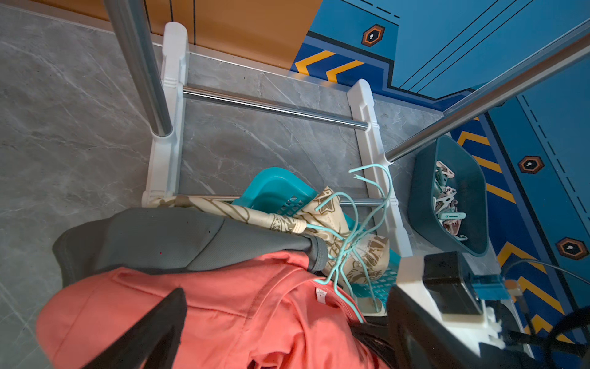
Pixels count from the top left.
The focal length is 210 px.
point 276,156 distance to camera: 38 centimeters
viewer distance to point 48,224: 23 centimeters
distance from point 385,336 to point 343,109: 42 centimeters
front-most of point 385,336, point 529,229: point 385,336
